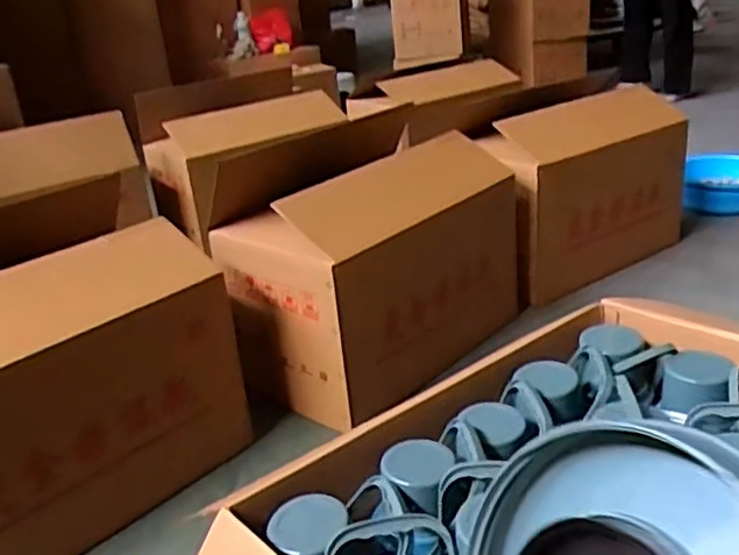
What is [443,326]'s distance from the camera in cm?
168.8

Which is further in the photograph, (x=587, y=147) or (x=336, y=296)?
(x=587, y=147)

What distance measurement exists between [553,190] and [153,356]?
1116 mm

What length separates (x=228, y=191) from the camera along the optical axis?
1.56 meters

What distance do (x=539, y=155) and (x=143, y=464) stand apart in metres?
1.19

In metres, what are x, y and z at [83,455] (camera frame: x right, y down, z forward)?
(-0.495, 0.308, 1.266)

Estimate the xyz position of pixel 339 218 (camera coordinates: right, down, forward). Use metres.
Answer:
(-0.064, -0.126, 1.555)

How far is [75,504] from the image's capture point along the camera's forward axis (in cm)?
126.9

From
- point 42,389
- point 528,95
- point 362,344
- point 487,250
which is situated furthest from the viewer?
point 528,95

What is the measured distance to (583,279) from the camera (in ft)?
6.74

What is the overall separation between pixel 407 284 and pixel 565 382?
635 millimetres

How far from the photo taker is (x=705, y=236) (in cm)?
230.6

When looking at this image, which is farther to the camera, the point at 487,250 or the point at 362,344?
the point at 487,250

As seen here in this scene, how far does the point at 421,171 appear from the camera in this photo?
1655 mm

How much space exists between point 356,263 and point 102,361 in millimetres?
502

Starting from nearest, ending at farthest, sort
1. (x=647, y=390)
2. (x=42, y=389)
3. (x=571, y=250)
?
(x=647, y=390) < (x=42, y=389) < (x=571, y=250)

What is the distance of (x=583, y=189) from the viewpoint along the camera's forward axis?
1981 mm

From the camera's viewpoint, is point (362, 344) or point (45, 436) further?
point (362, 344)

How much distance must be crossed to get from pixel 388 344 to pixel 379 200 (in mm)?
318

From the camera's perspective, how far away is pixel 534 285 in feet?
6.42

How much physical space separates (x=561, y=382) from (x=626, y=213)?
1256mm

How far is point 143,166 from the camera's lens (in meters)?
2.48

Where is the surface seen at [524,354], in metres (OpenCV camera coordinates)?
(0.223, 0.111, 1.056)
